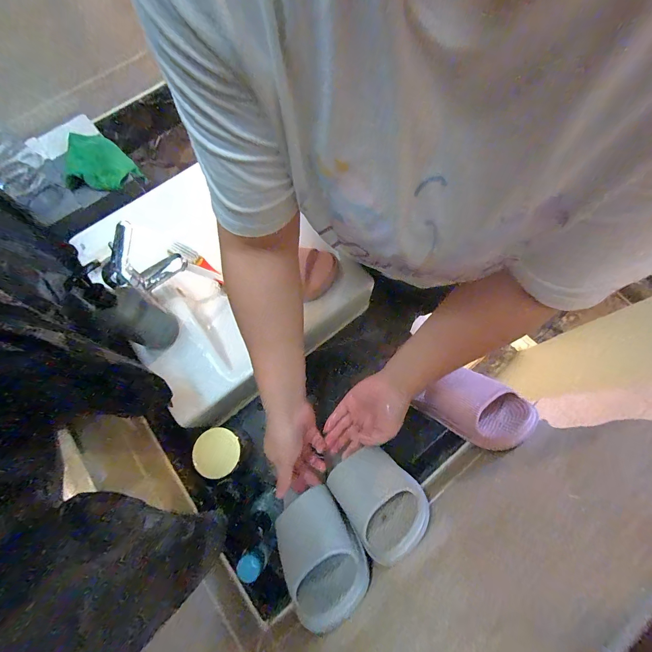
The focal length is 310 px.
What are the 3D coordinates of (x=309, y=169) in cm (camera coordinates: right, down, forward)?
(-1.4, -13.0, 25.7)

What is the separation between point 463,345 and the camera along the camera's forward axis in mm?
409

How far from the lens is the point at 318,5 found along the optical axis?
0.556 feet

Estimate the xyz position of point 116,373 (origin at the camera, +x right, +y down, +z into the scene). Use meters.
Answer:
(-0.318, 0.072, 0.471)

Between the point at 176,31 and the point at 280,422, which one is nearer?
the point at 176,31

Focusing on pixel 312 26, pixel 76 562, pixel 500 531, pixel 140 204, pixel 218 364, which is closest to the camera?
pixel 312 26

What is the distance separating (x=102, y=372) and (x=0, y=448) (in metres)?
0.132

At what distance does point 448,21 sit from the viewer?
0.541 feet

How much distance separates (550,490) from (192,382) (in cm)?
52.4

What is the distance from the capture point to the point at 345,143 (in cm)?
23.1

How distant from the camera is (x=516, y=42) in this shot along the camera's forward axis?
0.162 metres

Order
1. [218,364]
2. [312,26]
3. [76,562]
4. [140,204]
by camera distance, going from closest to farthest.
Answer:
[312,26]
[76,562]
[218,364]
[140,204]

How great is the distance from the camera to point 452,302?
0.410 m

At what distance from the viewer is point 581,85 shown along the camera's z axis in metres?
0.161

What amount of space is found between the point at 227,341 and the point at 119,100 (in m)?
0.723

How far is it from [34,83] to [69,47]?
0.433ft

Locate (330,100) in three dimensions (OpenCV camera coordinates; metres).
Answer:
(0.003, -0.151, 0.208)

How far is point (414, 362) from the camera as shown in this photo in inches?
17.48

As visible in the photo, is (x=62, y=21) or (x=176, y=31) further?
(x=62, y=21)

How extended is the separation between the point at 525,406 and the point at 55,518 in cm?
62.0

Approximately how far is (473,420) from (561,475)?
14.4cm

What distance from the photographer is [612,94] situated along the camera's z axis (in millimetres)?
158

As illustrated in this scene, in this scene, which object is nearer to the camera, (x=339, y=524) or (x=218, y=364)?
(x=339, y=524)
